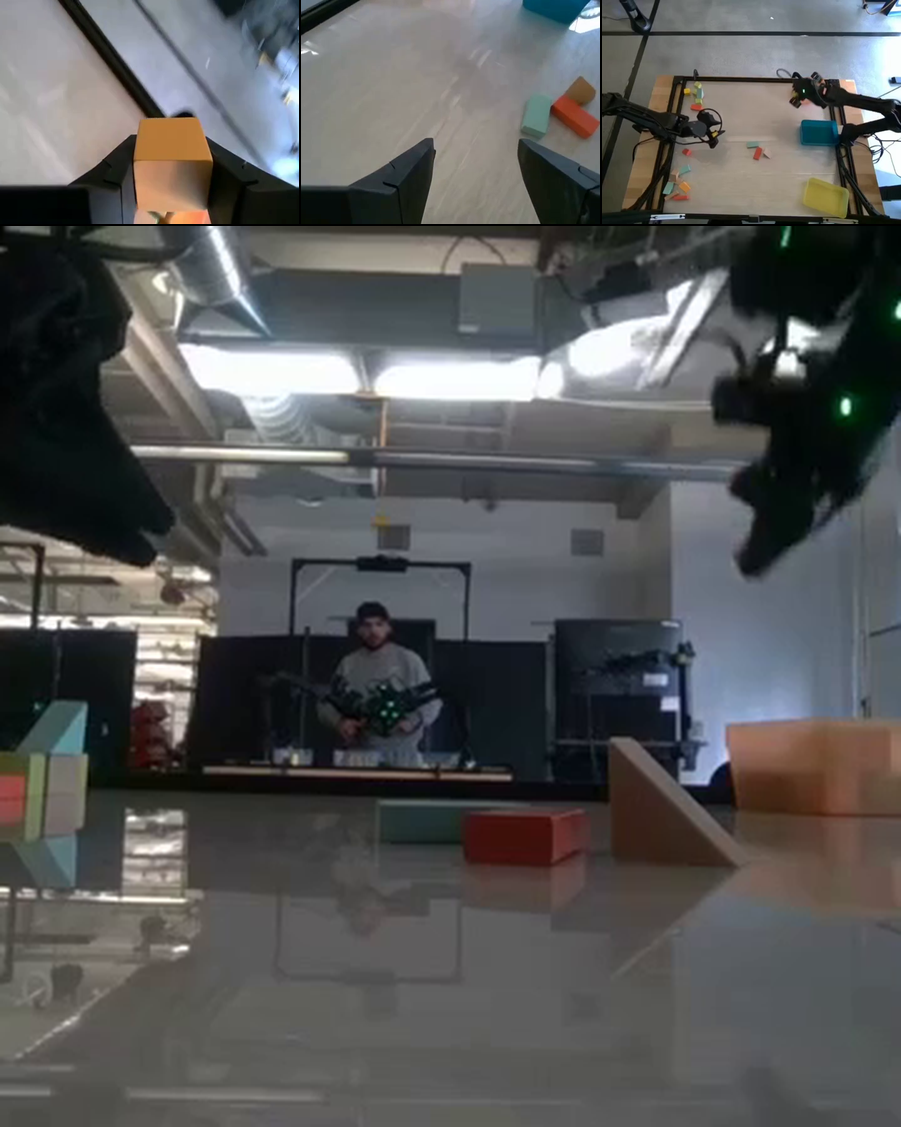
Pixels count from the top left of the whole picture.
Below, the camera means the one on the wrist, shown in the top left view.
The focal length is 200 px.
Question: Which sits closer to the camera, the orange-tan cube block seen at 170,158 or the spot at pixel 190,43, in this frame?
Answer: orange-tan cube block seen at 170,158

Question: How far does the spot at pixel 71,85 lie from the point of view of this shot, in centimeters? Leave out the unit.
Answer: 29.7

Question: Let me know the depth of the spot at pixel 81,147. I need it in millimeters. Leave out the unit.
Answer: 275

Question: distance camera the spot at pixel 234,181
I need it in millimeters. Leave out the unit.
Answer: 65

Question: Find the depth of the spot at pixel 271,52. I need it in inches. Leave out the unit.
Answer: 104.8

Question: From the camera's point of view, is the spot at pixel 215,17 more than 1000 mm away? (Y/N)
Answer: Y.

